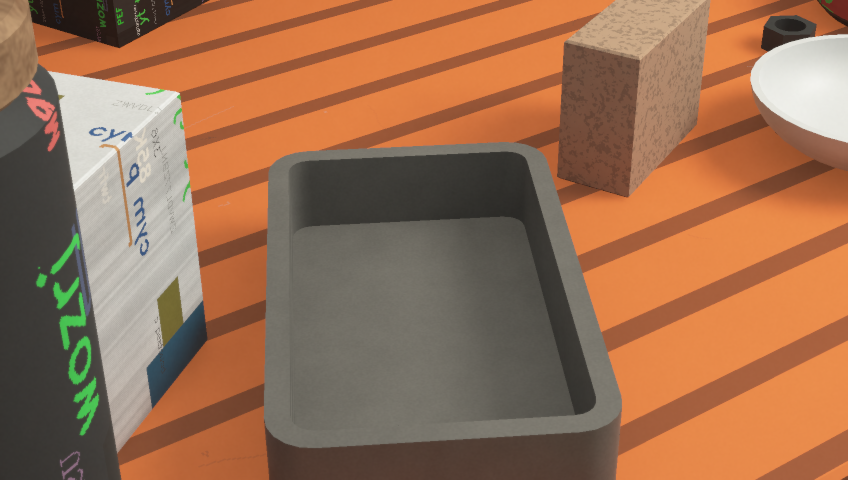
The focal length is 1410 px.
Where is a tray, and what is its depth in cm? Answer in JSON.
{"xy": [430, 321], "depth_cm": 42.2}
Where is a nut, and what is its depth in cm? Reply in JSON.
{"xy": [786, 31], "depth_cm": 57.7}
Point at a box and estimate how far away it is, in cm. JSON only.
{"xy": [630, 91], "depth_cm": 46.5}
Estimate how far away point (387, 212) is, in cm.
46.7
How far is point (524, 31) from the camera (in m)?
0.603
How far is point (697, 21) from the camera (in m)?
0.497
